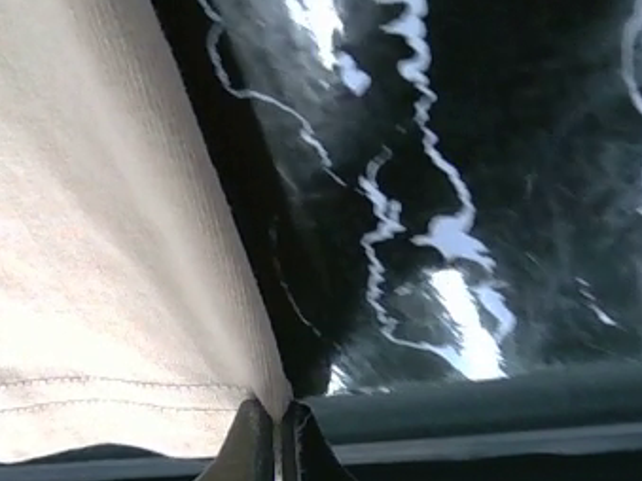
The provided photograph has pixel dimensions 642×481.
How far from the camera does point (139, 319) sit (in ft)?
0.463

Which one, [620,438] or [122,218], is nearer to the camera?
[122,218]

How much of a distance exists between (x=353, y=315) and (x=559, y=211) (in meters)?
0.042

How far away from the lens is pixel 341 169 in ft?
0.382

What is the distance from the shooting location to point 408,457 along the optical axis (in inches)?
6.76

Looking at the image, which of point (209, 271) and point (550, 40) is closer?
point (550, 40)

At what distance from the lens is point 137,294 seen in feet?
0.450

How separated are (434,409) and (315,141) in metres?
0.069

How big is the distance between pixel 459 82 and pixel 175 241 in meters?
0.053

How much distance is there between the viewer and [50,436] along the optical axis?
17.1 cm

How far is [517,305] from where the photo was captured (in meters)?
0.126

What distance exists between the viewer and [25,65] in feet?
0.366

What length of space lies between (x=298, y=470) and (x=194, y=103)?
57 mm

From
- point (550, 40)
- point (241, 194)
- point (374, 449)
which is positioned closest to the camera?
point (550, 40)

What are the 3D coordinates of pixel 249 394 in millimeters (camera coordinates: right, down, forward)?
(-14, 31, 145)

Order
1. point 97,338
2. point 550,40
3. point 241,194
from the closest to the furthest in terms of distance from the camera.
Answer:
1. point 550,40
2. point 241,194
3. point 97,338

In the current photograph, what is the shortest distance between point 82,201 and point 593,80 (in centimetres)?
8.1

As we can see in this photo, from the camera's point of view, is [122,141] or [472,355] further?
[472,355]

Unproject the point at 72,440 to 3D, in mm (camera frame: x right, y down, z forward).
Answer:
(-59, 48, 171)

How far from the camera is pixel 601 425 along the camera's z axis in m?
0.146

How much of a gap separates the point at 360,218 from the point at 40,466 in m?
0.156

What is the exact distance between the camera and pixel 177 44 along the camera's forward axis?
10.9 cm

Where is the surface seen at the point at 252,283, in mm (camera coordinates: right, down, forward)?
(-12, 8, 132)
